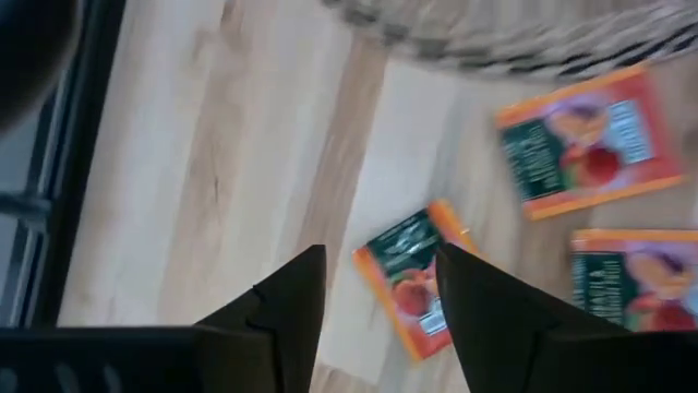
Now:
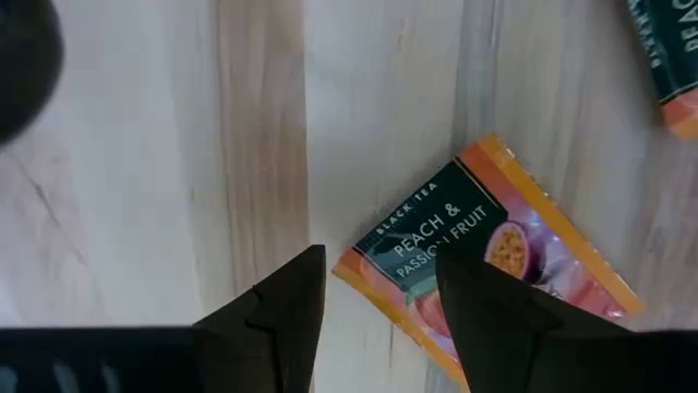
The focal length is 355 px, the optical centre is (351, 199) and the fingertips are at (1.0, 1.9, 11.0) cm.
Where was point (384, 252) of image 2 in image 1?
[380, 251]
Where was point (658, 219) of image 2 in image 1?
[526, 264]
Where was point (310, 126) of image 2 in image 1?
[360, 181]
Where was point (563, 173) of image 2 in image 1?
[480, 230]
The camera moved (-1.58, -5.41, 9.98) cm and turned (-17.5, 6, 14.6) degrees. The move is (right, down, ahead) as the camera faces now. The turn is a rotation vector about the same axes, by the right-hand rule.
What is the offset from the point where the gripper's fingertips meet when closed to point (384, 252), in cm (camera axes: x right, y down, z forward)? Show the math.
Same point in image 1: (380, 251)
Lens distortion: small
With the camera's turn undone = (380, 251) rotated by (17.5, -6, -14.6) degrees = (341, 139)
Disparity in y = 139 - 252 = -113 px
Pixels from centre = 139 - 199 = -60 px
Depth = (focal length · move down - pixels from centre · move ahead) / disparity = (355 · (-5.41) - (-60) · 9.98) / (-113) = (-1920.55 - (-598.8)) / (-113) = -1321.75 / (-113) = 11.7 cm
Right of the camera = (x - centre x) · depth / focal length = (384 - 351) · 11.7 / 355 = 1.1 cm
Down from the camera = (y - centre y) · depth / focal length = (252 - 199) · 11.7 / 355 = 1.7 cm
From the fingertips = (right, down, depth) - fingertips = (1.1, 1.7, 11.7) - (1.0, 1.9, 11.0) = (0.1, -0.2, 0.7) cm
Between the fingers? maybe
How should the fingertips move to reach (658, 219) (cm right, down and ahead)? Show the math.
Same point in image 1: (526, 264)
Lens distortion: small
With the camera's turn undone = (526, 264) rotated by (17.5, -6, -14.6) degrees = (480, 115)
Disparity in x = 480 - 658 = -178 px
Pixels from centre = 480 - 351 = 129 px
Depth = (focal length · move right - pixels from centre · move ahead) / disparity = (355 · (-1.58) - 129 · 9.98) / (-178) = (-560.9 - 1287.42) / (-178) = -1848.32 / (-178) = 10.4 cm
Right of the camera ≈ 9.2 cm
Down from the camera ≈ 0.6 cm
From the fingertips = (right, down, depth) - fingertips = (9.2, 0.6, 10.4) - (1.0, 1.9, 11.0) = (8.2, -1.3, -0.6) cm
Between the fingers? no
